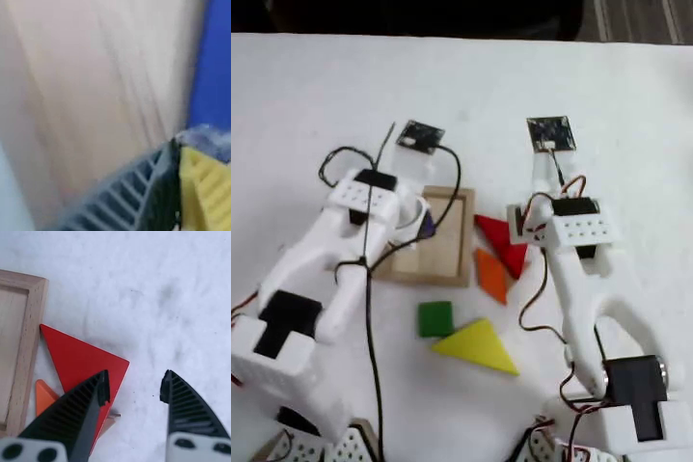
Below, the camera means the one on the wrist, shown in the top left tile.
What depth would a depth sensor at the camera report for the surface at 130,46? 12.4 centimetres
closer one? the surface at 219,218 / the surface at 101,21 The surface at 219,218
checking depth order, the surface at 31,163 or the surface at 123,191 nearer the camera? The surface at 123,191
Looking at this photo, what's the depth of the surface at 136,221? 10.0 centimetres
The surface at 77,174 — depth? 13.8 centimetres
